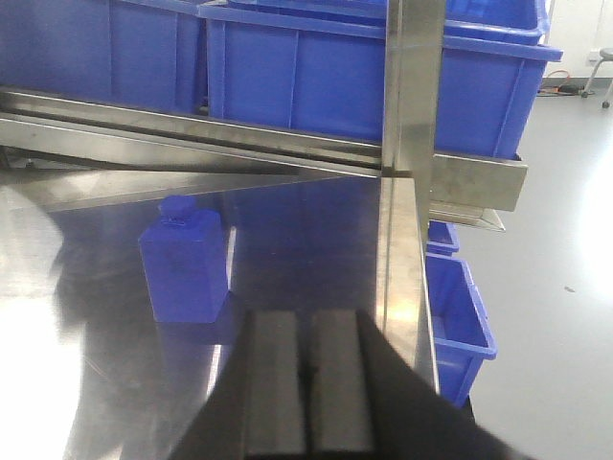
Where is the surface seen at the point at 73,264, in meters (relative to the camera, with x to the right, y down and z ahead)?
(-0.200, 0.044, 0.411)

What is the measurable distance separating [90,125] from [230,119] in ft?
0.653

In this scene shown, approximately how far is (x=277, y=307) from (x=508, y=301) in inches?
55.35

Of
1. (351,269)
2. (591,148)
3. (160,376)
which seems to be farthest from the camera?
(591,148)

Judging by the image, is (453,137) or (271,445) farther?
(453,137)

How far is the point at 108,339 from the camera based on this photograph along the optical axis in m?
0.319

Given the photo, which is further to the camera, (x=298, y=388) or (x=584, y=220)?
(x=584, y=220)

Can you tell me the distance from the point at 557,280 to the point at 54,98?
1.624 metres

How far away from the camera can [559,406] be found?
114.4cm

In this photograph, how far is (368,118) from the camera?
2.133 feet

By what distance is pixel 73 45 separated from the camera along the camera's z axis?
0.705 metres

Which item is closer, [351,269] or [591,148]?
[351,269]

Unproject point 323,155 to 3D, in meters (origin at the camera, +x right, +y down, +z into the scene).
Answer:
(0.027, -0.081, 0.653)

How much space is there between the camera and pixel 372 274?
1.283 ft

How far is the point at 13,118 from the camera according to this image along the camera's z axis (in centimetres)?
65.1

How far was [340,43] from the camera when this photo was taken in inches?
24.15

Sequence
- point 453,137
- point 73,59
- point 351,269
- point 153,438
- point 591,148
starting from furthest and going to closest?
point 591,148 > point 73,59 > point 453,137 > point 351,269 > point 153,438

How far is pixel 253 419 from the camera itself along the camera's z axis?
3.06 inches

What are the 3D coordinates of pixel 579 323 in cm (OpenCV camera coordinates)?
(83.2, 33.1, 142.7)

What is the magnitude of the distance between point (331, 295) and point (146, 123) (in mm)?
435

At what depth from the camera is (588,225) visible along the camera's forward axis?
6.601ft

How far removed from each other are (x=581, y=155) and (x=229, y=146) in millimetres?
2773

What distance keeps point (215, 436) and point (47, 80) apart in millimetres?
798
